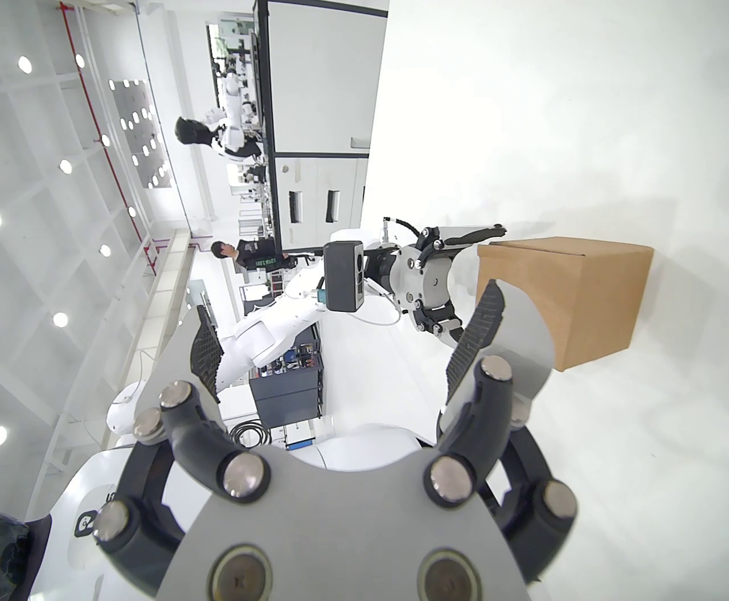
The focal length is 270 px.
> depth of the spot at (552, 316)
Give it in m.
around 0.18 m
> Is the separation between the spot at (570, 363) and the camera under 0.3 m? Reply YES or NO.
YES
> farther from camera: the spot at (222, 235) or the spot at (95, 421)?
the spot at (222, 235)
